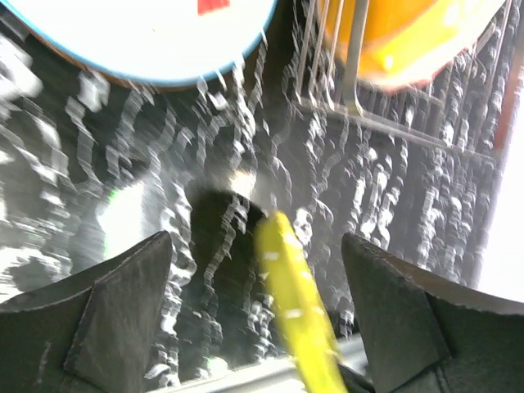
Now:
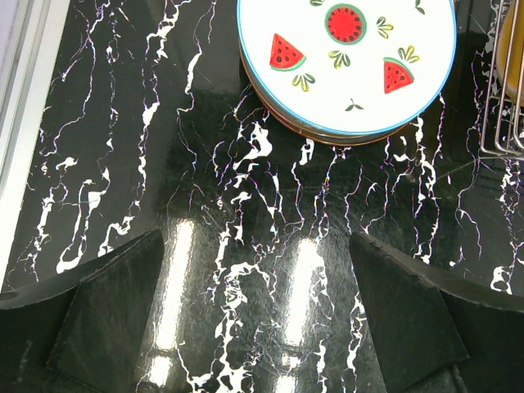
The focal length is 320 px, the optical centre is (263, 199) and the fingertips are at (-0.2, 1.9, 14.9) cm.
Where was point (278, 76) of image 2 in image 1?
out of view
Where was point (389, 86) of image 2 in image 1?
[203, 5]
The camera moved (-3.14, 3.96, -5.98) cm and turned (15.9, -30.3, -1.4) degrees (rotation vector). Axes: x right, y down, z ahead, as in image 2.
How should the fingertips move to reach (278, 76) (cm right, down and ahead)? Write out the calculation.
Same point in image 1: out of view, so can't triangulate
Depth ≈ 28.1 cm
Right of the camera = (x - centre x) * depth / focal length = (278 - 263) * 28.1 / 320 = 1.3 cm
Down from the camera = (y - centre y) * depth / focal length = (76 - 199) * 28.1 / 320 = -10.8 cm
From the fingertips = (right, down, depth) - fingertips = (1.3, -10.8, 28.1) - (-0.2, 1.9, 14.9) = (1.5, -12.7, 13.2) cm
Between the fingers? no
